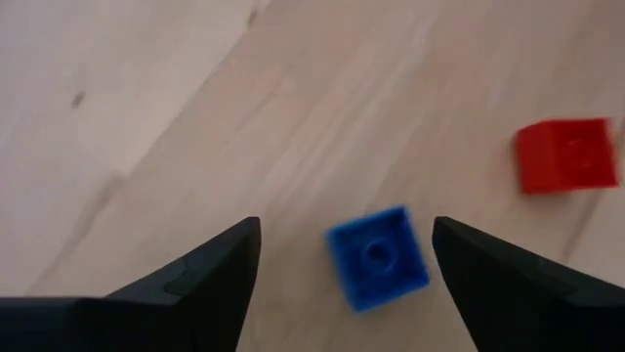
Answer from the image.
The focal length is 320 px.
What direction should the gripper shift laterally to get farther from the red block @ column 564, row 151?
a) right
b) left
Answer:
b
Seen from the wrist camera, is moving the red block @ column 564, row 151 toward the small blue block @ column 374, row 247 a move to the right or to the left?
a) left
b) right
Answer:
a
Quick question: up or down in the image to get the gripper closer to the red block @ column 564, row 151?
a) down
b) up
Answer:
b
If we drive the gripper forward 2.3 centimeters, do the fingertips go past the point where they'd be even with the red block @ column 564, row 151?
a) Yes
b) No
Answer:
b
To put the small blue block @ column 374, row 247 at the red block @ column 564, row 151, which way in the frame must it move? Pick up or down.
a) down
b) up
Answer:
b
